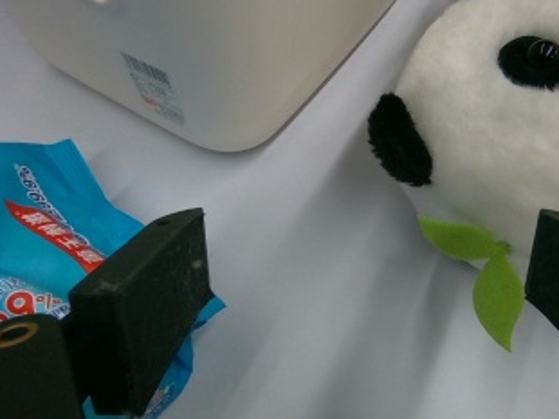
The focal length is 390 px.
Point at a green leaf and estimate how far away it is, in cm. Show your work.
Position in the image: (500, 289)
Edges: (488, 332), (508, 262)
Span in the image = √((508 - 488)² + (332 - 262)²) = 73 px
Physical span ≈ 2.6 cm
Depth = focal length · physical span / span in the image = 390 · 2.6 / 73 = 13.9 cm
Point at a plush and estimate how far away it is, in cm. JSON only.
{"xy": [545, 112], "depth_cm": 12.4}
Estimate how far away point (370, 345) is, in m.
0.176
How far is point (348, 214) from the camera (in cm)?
20.8
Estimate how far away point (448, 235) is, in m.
0.148
